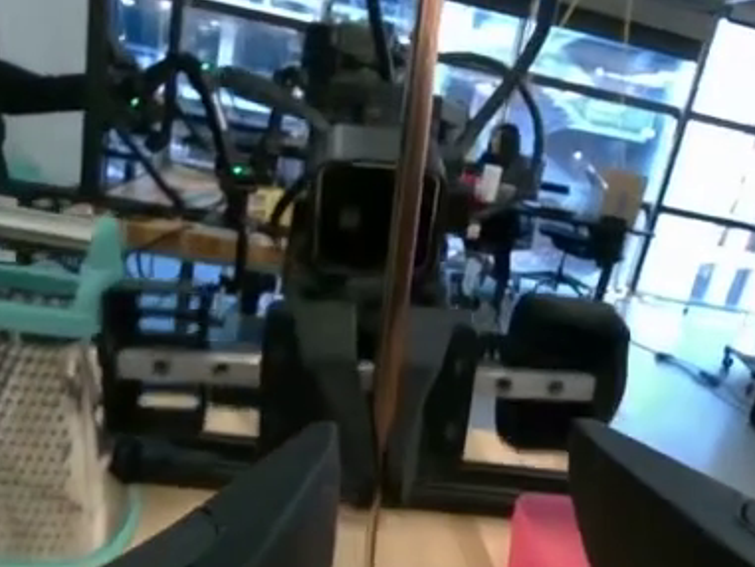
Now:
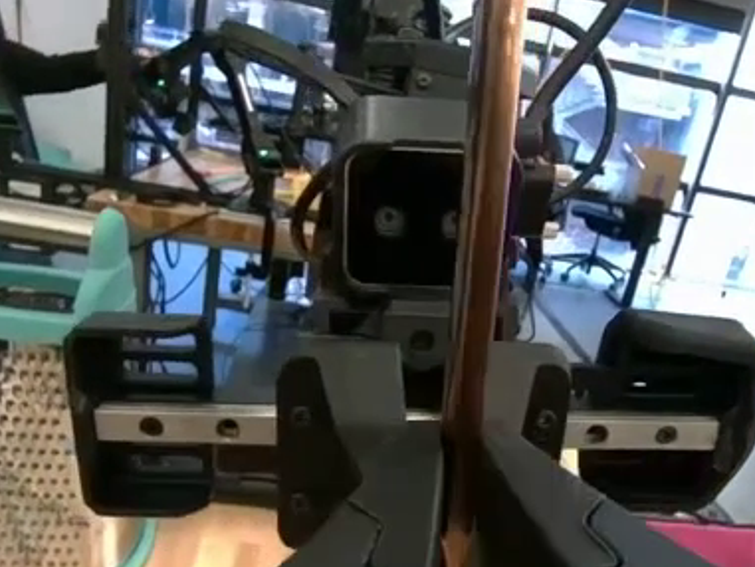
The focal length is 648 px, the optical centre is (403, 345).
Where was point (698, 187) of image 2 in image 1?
[660, 207]
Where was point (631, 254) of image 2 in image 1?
[596, 272]
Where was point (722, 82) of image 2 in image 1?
[681, 107]
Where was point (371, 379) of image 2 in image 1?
[330, 334]
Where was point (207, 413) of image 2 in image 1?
[205, 358]
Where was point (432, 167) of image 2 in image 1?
[378, 181]
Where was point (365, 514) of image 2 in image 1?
on the gripper
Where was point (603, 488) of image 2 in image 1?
[513, 429]
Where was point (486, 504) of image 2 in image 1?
on the gripper
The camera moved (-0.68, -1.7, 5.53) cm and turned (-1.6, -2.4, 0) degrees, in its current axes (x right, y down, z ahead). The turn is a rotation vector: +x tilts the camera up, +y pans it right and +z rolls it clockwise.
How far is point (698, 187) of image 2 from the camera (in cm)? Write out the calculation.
Same point in image 1: (660, 207)
Lens distortion: small
Without the rotation = (660, 207) rotated by (1.6, 2.4, 0) degrees = (694, 185)
Shift in x = 694 − 698 = -4 px, too small to triangulate
Depth by eye ≈ 456.1 cm
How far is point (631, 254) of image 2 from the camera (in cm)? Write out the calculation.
Same point in image 1: (596, 272)
Lens distortion: small
Without the rotation = (596, 272) rotated by (1.6, 2.4, 0) degrees = (627, 252)
Shift in x = 627 − 631 = -4 px, too small to triangulate
Depth by eye ≈ 446.2 cm
